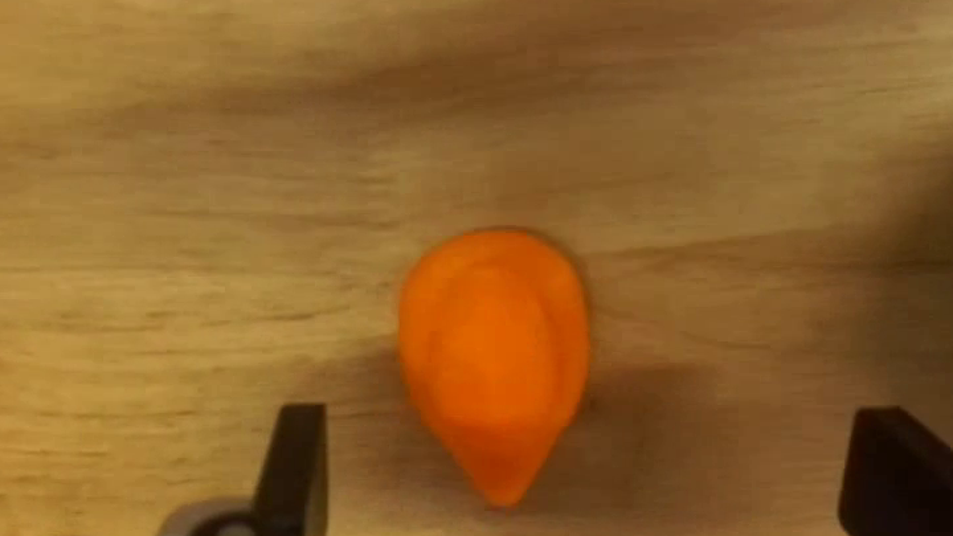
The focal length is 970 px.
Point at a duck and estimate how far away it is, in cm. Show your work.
Location: (497, 357)
Edge pixels: (494, 229), (494, 507)
Apparent size = 507 - 229 = 278 px
Physical size ≈ 5.5 cm
Distance = focal length * physical size / apparent size = 970 * 5.5 / 278 = 19.2 cm
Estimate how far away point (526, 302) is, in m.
0.18
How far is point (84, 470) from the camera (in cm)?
22.1
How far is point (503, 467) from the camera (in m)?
0.19
